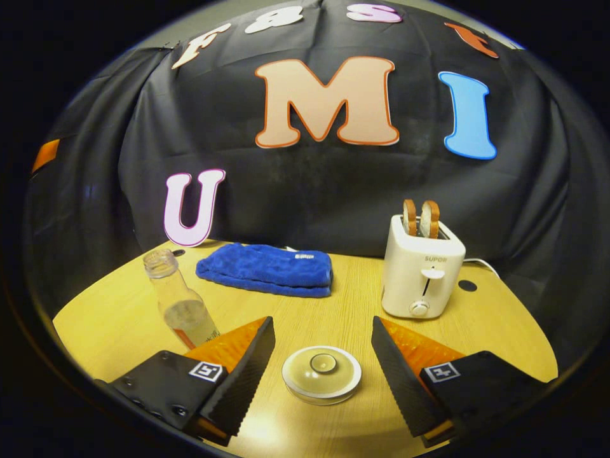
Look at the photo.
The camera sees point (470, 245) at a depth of 0.432 metres.
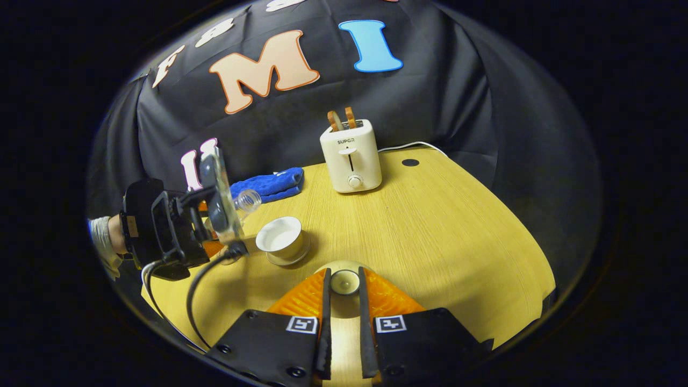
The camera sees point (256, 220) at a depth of 0.422 metres.
